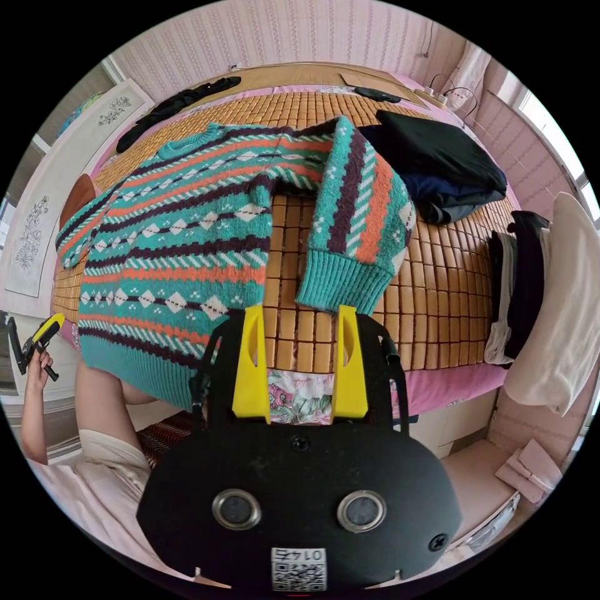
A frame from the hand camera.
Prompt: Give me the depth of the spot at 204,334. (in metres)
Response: approximately 0.232 m

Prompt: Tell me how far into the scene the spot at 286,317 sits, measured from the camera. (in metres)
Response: approximately 0.250 m

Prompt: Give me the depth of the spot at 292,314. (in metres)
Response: approximately 0.250 m

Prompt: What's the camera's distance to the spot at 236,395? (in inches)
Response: approximately 2.5 in

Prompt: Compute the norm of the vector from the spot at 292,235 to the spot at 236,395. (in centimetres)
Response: approximately 24.9 cm

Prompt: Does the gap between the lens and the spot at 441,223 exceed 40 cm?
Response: no

